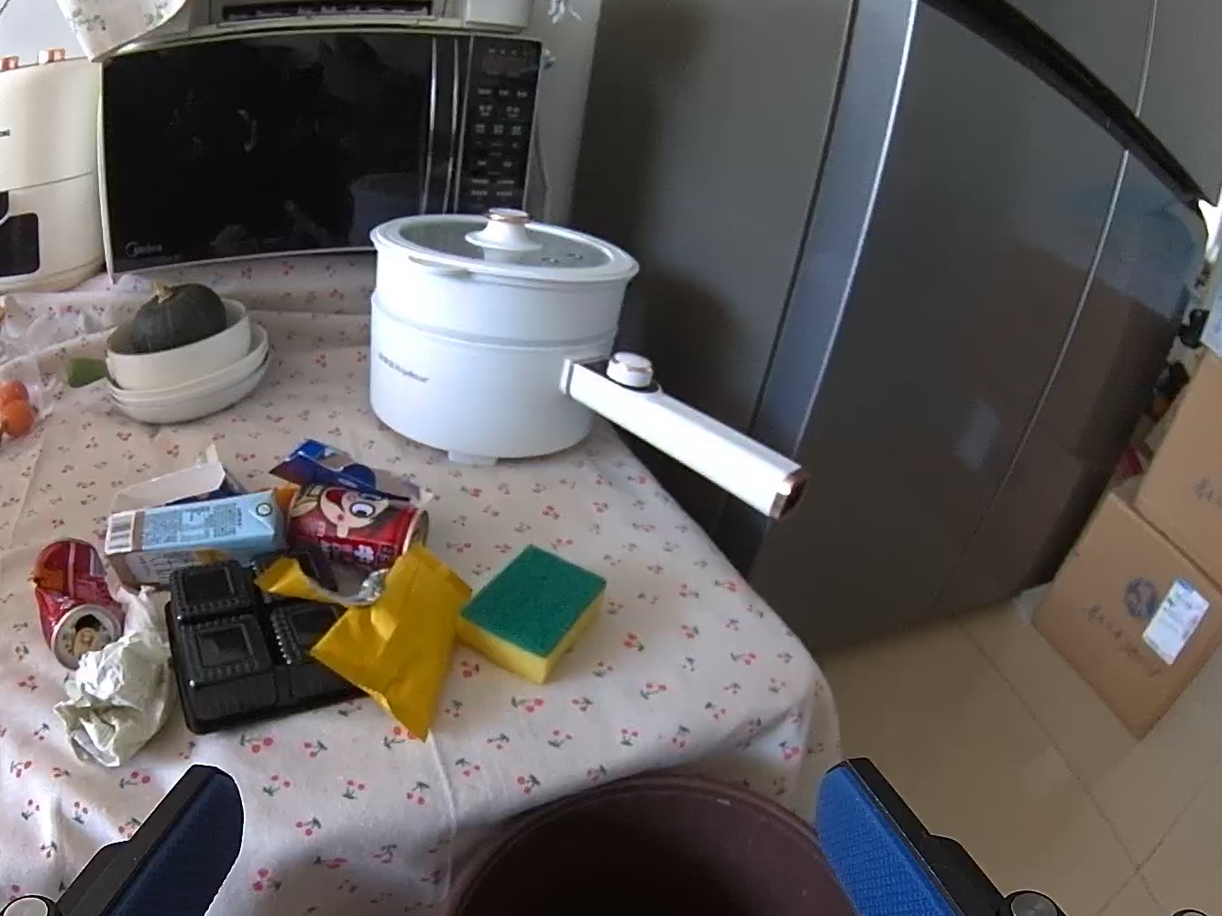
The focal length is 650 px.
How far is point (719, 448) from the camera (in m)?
0.454
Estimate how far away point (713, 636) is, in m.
0.447
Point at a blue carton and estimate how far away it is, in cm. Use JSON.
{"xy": [194, 531], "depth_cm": 38.2}
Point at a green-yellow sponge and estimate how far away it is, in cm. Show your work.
Position in the image: (533, 609)
Opposite edges: (490, 579), (574, 642)
Size in pixels = √((574 − 490)² + (642 − 579)²) = 105 px
Real size ≈ 6.7 cm
Depth = focal length × real size / size in pixels = 650 × 6.7 / 105 = 41.5 cm
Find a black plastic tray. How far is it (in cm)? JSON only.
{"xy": [240, 655], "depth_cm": 32.4}
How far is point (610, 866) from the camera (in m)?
0.408
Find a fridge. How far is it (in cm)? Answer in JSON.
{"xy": [946, 265], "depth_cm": 49.0}
